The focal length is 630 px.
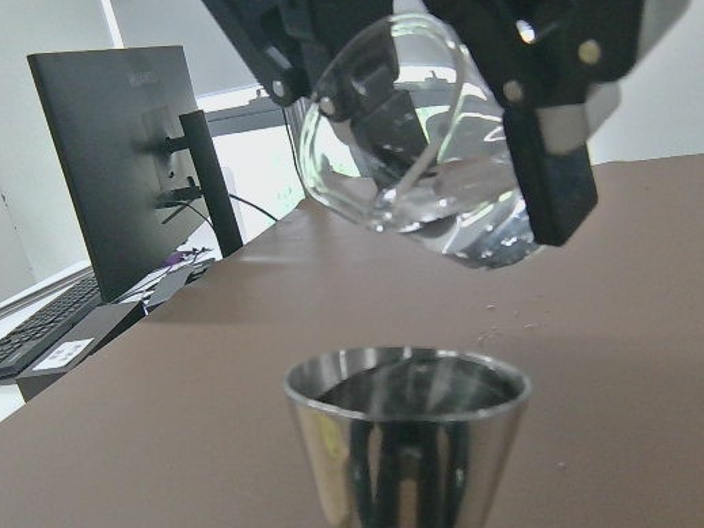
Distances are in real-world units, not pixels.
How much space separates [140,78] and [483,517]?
3.310ft

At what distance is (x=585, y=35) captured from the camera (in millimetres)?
121

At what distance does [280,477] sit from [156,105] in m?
0.767

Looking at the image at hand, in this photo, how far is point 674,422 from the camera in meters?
0.432

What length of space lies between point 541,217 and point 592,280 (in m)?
0.554

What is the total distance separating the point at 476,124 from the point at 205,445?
43.6cm

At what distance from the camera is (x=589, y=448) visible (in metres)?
0.425

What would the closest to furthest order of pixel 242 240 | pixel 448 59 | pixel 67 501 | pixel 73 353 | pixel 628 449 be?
pixel 448 59 → pixel 628 449 → pixel 67 501 → pixel 73 353 → pixel 242 240

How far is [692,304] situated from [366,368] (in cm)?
54.4

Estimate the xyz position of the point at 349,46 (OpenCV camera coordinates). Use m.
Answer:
(-0.001, -0.056, 0.163)

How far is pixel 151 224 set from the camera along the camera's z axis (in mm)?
961

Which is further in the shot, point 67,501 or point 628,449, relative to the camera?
point 67,501

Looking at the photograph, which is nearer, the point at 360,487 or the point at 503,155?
the point at 360,487

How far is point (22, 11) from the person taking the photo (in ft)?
7.309

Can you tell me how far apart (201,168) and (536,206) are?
0.931 metres

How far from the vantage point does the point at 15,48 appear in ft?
7.174

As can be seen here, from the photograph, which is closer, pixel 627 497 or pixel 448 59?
pixel 448 59

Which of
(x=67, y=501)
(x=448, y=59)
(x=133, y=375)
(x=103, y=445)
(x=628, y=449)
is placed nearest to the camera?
(x=448, y=59)

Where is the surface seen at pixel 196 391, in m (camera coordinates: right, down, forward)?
(-0.152, 0.124, 0.614)

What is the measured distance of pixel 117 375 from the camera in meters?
0.689

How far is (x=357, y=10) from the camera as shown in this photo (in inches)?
6.58

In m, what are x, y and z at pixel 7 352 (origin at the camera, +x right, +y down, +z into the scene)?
(-0.560, 0.143, 1.020)

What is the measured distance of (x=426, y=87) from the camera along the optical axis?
6.13 inches
